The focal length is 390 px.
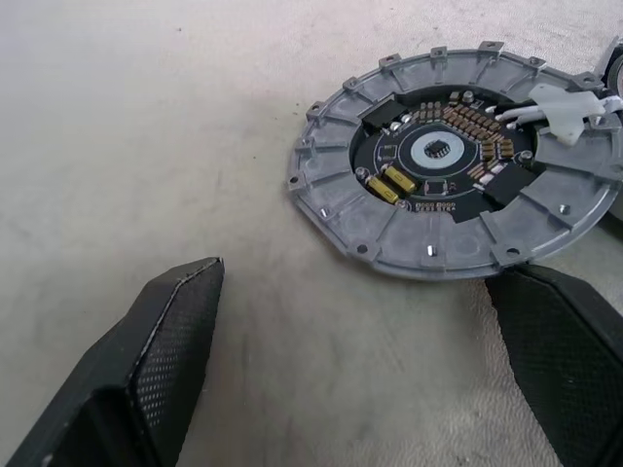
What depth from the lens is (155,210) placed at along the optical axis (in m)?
0.112

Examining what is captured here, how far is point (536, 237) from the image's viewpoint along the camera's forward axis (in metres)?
0.084

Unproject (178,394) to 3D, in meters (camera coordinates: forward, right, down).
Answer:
(0.071, -0.025, 0.030)

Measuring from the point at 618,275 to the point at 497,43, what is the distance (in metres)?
0.075

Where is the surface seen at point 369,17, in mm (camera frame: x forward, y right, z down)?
(164, 25, -94)

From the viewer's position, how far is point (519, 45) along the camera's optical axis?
0.146 meters

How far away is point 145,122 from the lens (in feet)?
0.439

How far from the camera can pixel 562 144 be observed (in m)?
0.095

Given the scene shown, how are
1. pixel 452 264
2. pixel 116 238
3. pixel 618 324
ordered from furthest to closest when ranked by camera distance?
pixel 116 238 → pixel 452 264 → pixel 618 324

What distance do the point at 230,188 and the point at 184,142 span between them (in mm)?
28

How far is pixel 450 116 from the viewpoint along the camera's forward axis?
111mm

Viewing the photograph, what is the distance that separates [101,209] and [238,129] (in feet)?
0.161

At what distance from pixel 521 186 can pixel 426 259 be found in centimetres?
3.2

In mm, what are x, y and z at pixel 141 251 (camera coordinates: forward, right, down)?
(103, -46, 4)

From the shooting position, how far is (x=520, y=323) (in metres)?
0.083

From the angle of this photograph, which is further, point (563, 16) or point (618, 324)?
point (563, 16)

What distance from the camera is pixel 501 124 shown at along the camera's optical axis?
105 mm

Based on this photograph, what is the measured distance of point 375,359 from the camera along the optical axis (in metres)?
0.084

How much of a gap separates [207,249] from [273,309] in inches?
1.02

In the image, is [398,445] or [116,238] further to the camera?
[116,238]

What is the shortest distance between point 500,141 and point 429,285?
4.5cm

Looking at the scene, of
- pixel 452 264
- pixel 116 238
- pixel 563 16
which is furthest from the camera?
pixel 563 16
